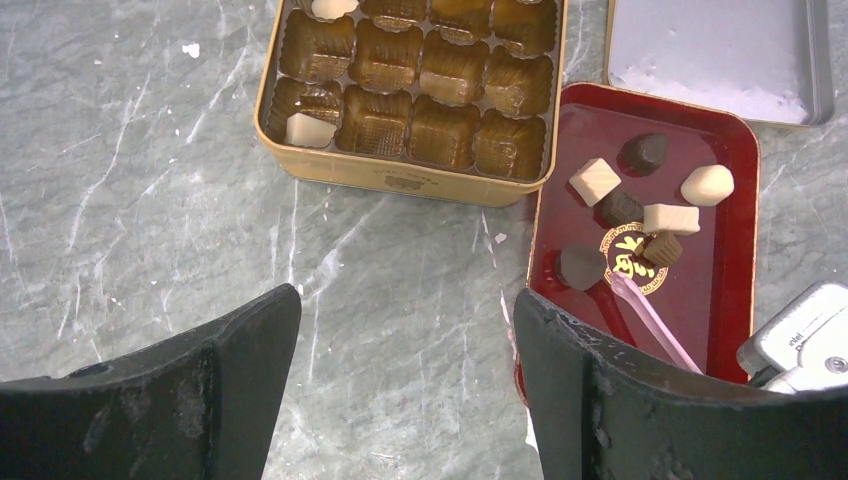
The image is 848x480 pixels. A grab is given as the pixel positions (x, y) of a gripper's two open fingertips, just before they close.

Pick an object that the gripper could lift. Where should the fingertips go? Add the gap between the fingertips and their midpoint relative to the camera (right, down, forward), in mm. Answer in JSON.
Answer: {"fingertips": [[689, 155], [716, 220]], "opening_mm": 54, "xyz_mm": [216, -42, 330]}

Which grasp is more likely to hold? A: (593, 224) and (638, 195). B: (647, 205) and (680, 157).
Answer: A

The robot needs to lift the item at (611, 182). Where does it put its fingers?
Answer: [[576, 218], [624, 173]]

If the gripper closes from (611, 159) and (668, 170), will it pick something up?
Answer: Yes

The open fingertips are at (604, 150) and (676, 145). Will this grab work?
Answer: Yes

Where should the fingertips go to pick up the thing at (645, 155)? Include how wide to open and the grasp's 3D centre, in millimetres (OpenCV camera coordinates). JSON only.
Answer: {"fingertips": [[612, 144], [668, 162]], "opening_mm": 46, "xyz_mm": [167, -68, 328]}

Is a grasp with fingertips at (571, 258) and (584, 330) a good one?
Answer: No

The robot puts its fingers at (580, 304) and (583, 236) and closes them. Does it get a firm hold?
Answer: Yes

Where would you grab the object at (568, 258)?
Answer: [[566, 233], [579, 303]]

